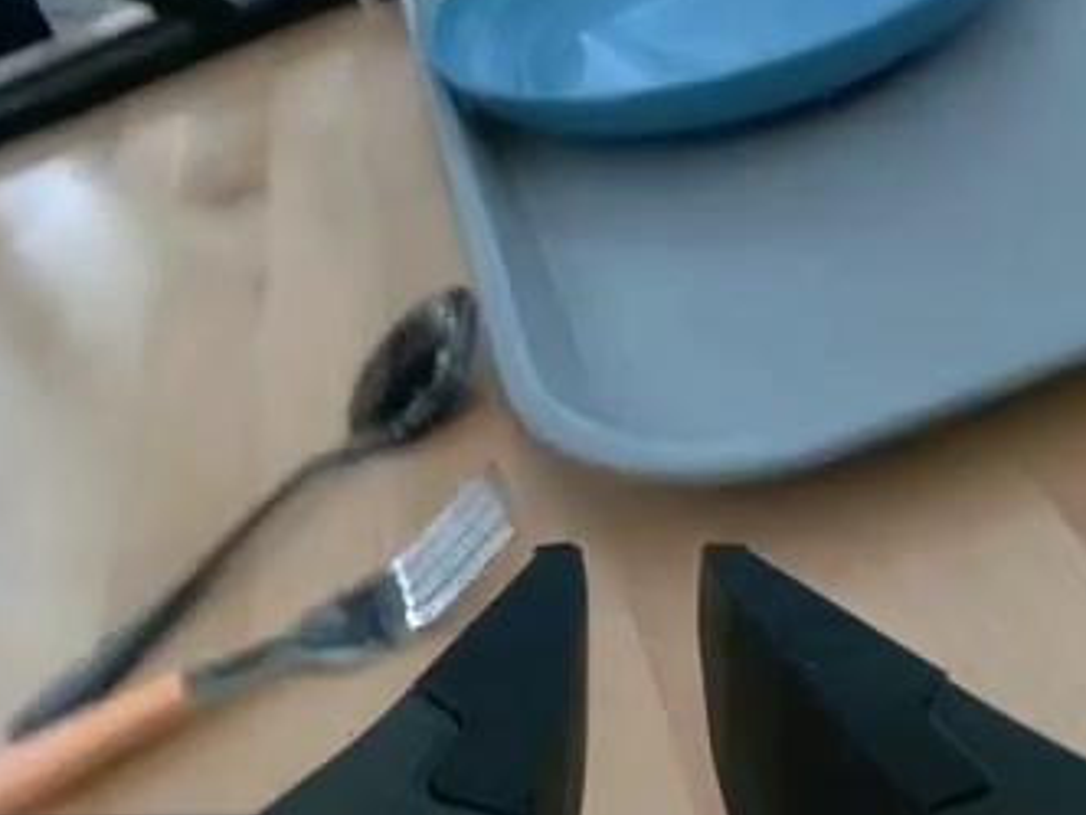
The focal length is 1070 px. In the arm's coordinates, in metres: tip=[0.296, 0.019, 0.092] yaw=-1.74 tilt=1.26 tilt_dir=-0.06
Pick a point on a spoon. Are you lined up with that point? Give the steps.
Spoon: pixel (413, 378)
Going straight down, the gripper lands: below the image
Gap right in the image ≈ -0.088 m
Gap up in the image ≈ 0.183 m
Image right, in the arm's axes = (cos(yaw), sin(yaw)) = (cos(-1.74), sin(-1.74)) = (-0.168, -0.986)
Image up, in the arm's axes = (-sin(yaw), cos(yaw)) = (0.986, -0.168)
Move = gap right × image right + gap up × image up = -0.088 × (-0.168, -0.986) + 0.183 × (0.986, -0.168) = (0.195, 0.056) m
Goal = tip + move = (0.296, 0.019) + (0.195, 0.056) = (0.491, 0.075) m
Length of the move = √(0.195² + 0.056²) = 0.203 m
Lined up (within 0.02 m)? 0.203 ≥ 0.02, so no
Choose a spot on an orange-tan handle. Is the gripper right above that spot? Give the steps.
Orange-tan handle: pixel (57, 757)
Going straight down, the gripper lands: below the image
Gap right in the image ≈ -0.171 m
Gap up in the image ≈ 0.072 m
Image right, in the arm's axes = (cos(yaw), sin(yaw)) = (cos(-1.74), sin(-1.74)) = (-0.168, -0.986)
Image up, in the arm's axes = (-sin(yaw), cos(yaw)) = (0.986, -0.168)
Move = gap right × image right + gap up × image up = -0.171 × (-0.168, -0.986) + 0.072 × (0.986, -0.168) = (0.100, 0.157) m
Goal = tip + move = (0.296, 0.019) + (0.100, 0.157) = (0.396, 0.176) m
Length of the move = √(0.100² + 0.157²) = 0.186 m
Lined up (within 0.02 m)? 0.186 ≥ 0.02, so no
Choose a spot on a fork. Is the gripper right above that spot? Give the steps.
Fork: pixel (390, 607)
Going straight down, the gripper lands: below the image
Gap right in the image ≈ -0.091 m
Gap up in the image ≈ 0.104 m
Image right, in the arm's axes = (cos(yaw), sin(yaw)) = (cos(-1.74), sin(-1.74)) = (-0.168, -0.986)
Image up, in the arm's axes = (-sin(yaw), cos(yaw)) = (0.986, -0.168)
Move = gap right × image right + gap up × image up = -0.091 × (-0.168, -0.986) + 0.104 × (0.986, -0.168) = (0.118, 0.072) m
Goal = tip + move = (0.296, 0.019) + (0.118, 0.072) = (0.414, 0.091) m
Length of the move = √(0.118² + 0.072²) = 0.138 m
Lined up (within 0.02 m)? 0.138 ≥ 0.02, so no
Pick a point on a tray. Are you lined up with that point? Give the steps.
Tray: pixel (776, 289)
Going straight down, the gripper lands: below the image
Gap right in the image ≈ 0.022 m
Gap up in the image ≈ 0.192 m
Image right, in the arm's axes = (cos(yaw), sin(yaw)) = (cos(-1.74), sin(-1.74)) = (-0.168, -0.986)
Image up, in the arm's axes = (-sin(yaw), cos(yaw)) = (0.986, -0.168)
Move = gap right × image right + gap up × image up = 0.022 × (-0.168, -0.986) + 0.192 × (0.986, -0.168) = (0.186, -0.054) m
Goal = tip + move = (0.296, 0.019) + (0.186, -0.054) = (0.482, -0.035) m
Length of the move = √(0.186² + (-0.054)²) = 0.194 m
Lined up (within 0.02 m)? 0.194 ≥ 0.02, so no
